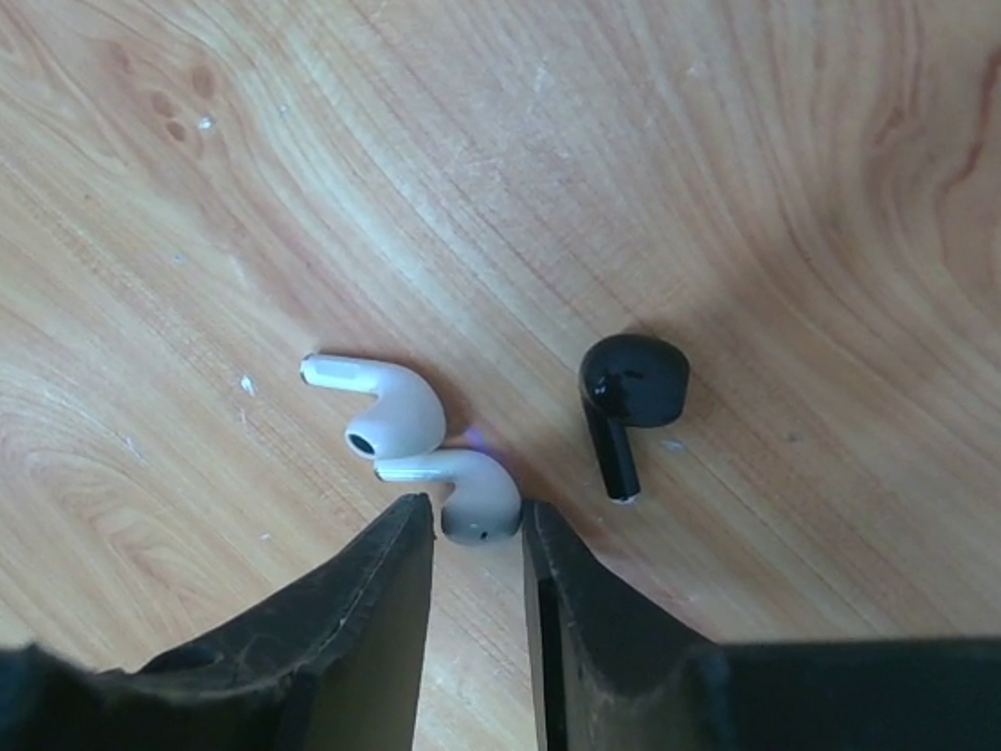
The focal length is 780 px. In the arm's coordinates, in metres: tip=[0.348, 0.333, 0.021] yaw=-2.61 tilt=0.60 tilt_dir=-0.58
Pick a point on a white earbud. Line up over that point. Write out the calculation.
White earbud: pixel (477, 519)
Where the gripper would land: (480, 514)
Gap right in the image ≈ 0.000 m
Gap up in the image ≈ 0.000 m
Image right, in the arm's axes = (cos(yaw), sin(yaw)) = (cos(-2.61), sin(-2.61)) = (-0.862, -0.507)
Image up, in the arm's axes = (-sin(yaw), cos(yaw)) = (0.507, -0.862)
Move = gap right × image right + gap up × image up = 0.000 × (-0.862, -0.507) + 0.000 × (0.507, -0.862) = (0.000, 0.000) m
Target = tip + move = (0.348, 0.333) + (0.000, 0.000) = (0.348, 0.333) m
Distance to move = √(0.000² + 0.000²) = 0.000 m
Lined up before moving (within 0.02 m)? 0.000 < 0.02, so yes
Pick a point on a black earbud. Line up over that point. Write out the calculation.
Black earbud: pixel (632, 375)
Where the gripper would land: (480, 514)
Gap right in the image ≈ 0.029 m
Gap up in the image ≈ 0.032 m
Image right, in the arm's axes = (cos(yaw), sin(yaw)) = (cos(-2.61), sin(-2.61)) = (-0.862, -0.507)
Image up, in the arm's axes = (-sin(yaw), cos(yaw)) = (0.507, -0.862)
Move = gap right × image right + gap up × image up = 0.029 × (-0.862, -0.507) + 0.032 × (0.507, -0.862) = (-0.009, -0.042) m
Target = tip + move = (0.348, 0.333) + (-0.009, -0.042) = (0.339, 0.291) m
Distance to move = √((-0.009)² + (-0.042)²) = 0.043 m
Lined up before moving (within 0.02 m)? 0.043 ≥ 0.02, so no
